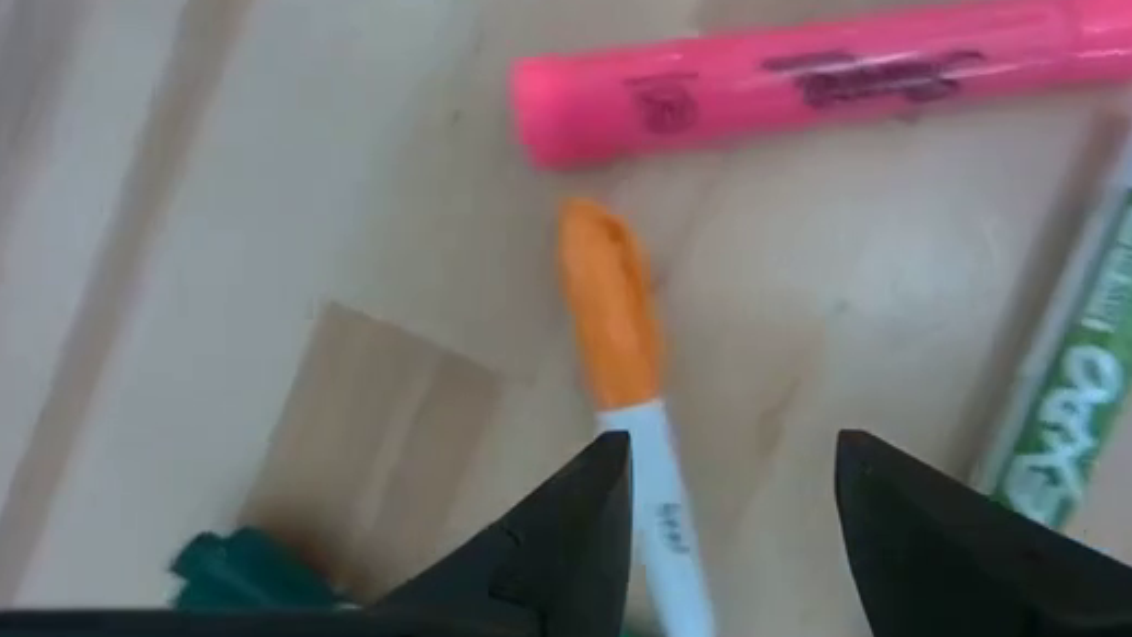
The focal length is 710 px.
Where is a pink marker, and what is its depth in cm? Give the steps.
Position in the image: (861, 66)
Endpoints: (865, 16), (879, 113)
Size in pixels = √((879 − 865)² + (113 − 16)²) = 98 px
Physical size ≈ 1.6 cm
Distance from the camera = focal length × physical size / size in pixels = 710 × 1.6 / 98 = 11.6 cm
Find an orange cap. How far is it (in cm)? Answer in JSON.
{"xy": [616, 329], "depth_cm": 12.5}
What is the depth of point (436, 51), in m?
0.129
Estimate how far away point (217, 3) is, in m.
0.128
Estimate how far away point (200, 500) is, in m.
0.136
